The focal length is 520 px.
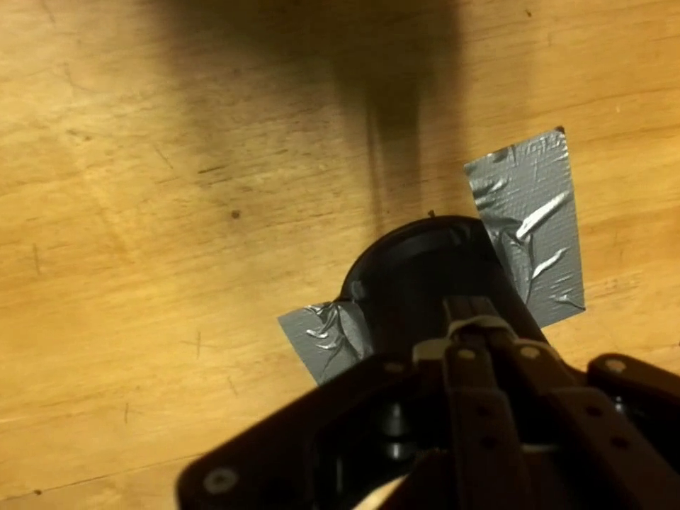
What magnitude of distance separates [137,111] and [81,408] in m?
0.183

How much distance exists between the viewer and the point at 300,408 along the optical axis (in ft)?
0.337

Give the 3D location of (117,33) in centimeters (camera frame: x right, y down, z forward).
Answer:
(-7.8, -7.8, 18.9)

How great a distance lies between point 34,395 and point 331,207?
0.639 feet

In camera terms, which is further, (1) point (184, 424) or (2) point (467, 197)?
(1) point (184, 424)

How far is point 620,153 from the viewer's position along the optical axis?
23.9cm

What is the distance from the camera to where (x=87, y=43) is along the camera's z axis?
190mm

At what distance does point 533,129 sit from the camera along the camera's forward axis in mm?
227

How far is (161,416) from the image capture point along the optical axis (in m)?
0.312

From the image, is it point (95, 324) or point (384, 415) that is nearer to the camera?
point (384, 415)

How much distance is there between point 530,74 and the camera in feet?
0.694

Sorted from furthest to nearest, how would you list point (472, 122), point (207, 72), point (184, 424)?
1. point (184, 424)
2. point (472, 122)
3. point (207, 72)

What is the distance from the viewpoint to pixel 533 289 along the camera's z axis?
0.928ft

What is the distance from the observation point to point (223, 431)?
0.327 metres

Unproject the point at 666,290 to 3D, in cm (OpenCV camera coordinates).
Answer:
(19.4, 2.1, 29.7)

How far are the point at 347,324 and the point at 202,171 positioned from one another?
11.2cm

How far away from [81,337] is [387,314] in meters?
0.157
